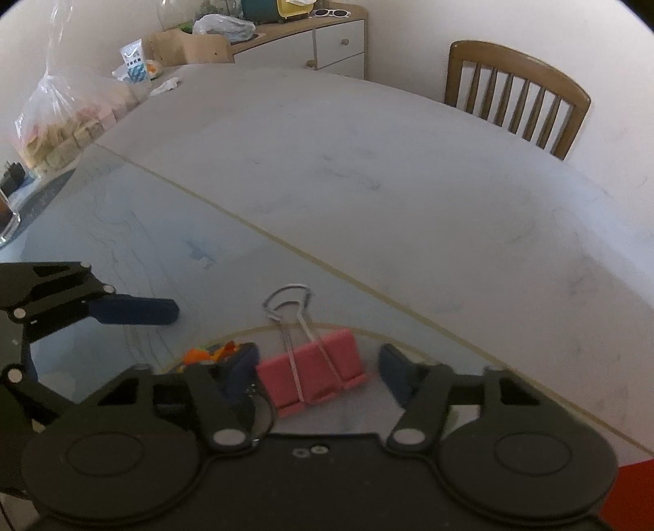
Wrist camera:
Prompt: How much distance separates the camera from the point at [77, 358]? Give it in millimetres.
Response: About 168 millimetres.

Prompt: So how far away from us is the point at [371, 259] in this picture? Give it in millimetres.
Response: Somewhere near 203 millimetres.

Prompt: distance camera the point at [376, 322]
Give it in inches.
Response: Looks like 7.0 inches.

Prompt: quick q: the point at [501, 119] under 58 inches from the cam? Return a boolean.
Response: True

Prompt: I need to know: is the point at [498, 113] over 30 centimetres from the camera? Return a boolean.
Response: True

